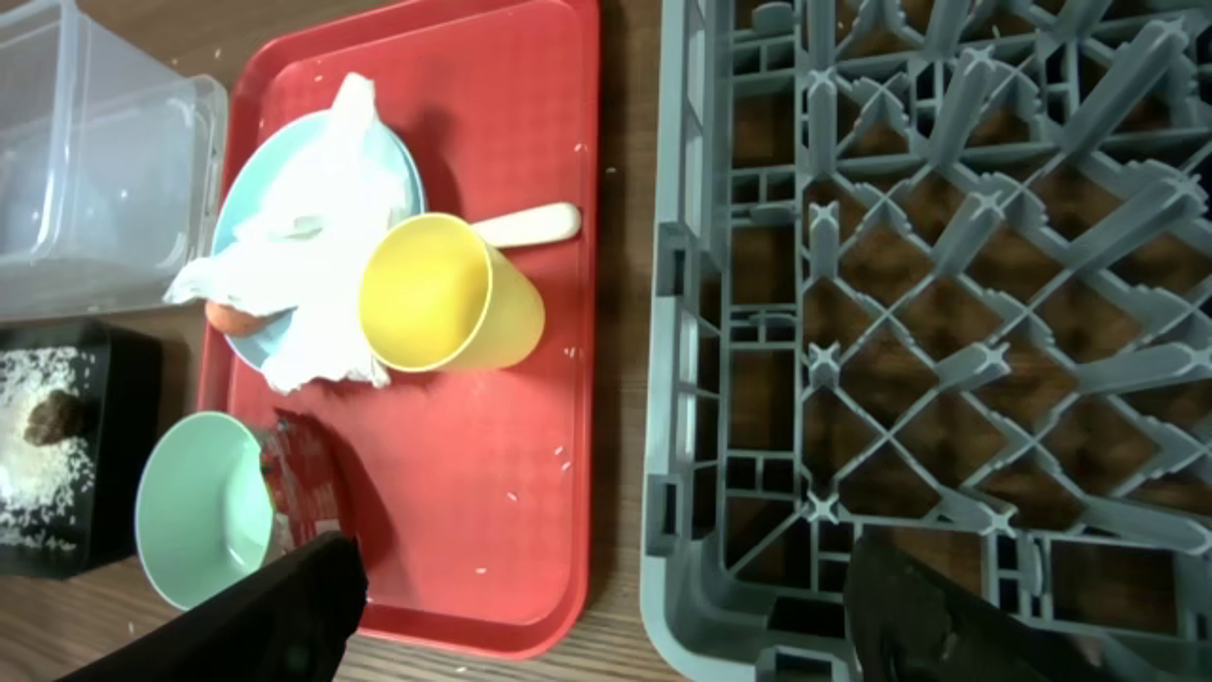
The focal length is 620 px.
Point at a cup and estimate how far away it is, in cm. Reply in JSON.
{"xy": [451, 315], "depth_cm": 34.7}
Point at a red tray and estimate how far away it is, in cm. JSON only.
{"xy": [464, 466], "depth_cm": 36.3}
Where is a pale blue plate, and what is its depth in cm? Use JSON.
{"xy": [296, 135], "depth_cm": 42.8}
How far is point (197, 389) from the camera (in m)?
0.455
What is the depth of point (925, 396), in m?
0.268
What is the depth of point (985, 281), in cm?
28.0
